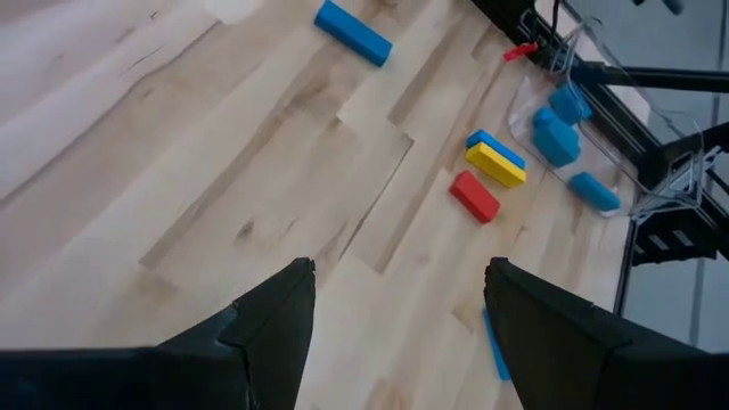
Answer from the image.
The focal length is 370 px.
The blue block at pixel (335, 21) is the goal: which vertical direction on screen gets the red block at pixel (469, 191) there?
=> Up
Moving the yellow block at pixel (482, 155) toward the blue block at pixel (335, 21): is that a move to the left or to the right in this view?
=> Left
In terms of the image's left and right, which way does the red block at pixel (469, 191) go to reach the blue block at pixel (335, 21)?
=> Left
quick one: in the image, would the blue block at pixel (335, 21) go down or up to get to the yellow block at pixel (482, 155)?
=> Down
